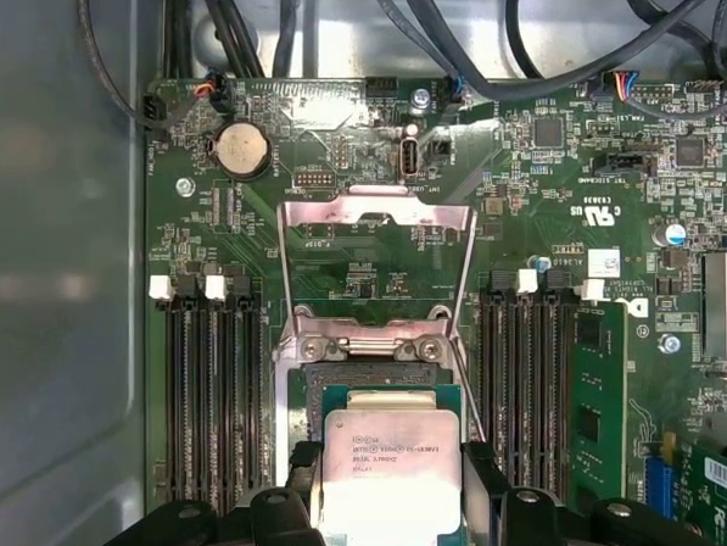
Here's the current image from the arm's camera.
camera to the raised cpu cover at pixel (344, 210) distance pls
In centimetres, please. A rough figure will do. Approx. 15 cm.
Under 30 cm from the camera, the spot at pixel (614, 180)? Yes.
which of the spot at pixel (98, 489) and the spot at pixel (233, 190) does the camera see from farther away The spot at pixel (233, 190).
Give me the depth of the spot at pixel (80, 296). In centimetres, please. A rough figure will do. Approx. 15 cm.
Which is nearer to the camera, would you say: the spot at pixel (555, 12) or the spot at pixel (603, 339)? The spot at pixel (603, 339).
